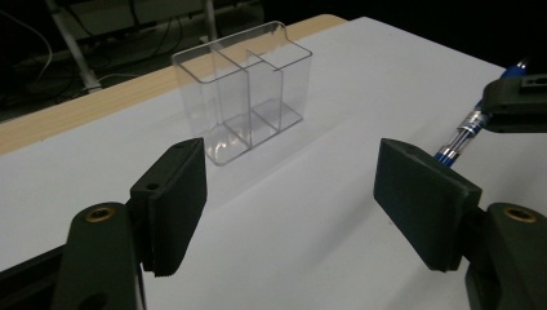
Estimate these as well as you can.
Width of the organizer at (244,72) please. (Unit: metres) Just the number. 0.134
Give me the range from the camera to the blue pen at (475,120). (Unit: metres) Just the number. 0.178
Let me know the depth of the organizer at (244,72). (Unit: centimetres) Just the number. 23.7
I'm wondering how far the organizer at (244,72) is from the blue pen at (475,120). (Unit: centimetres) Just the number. 17.2
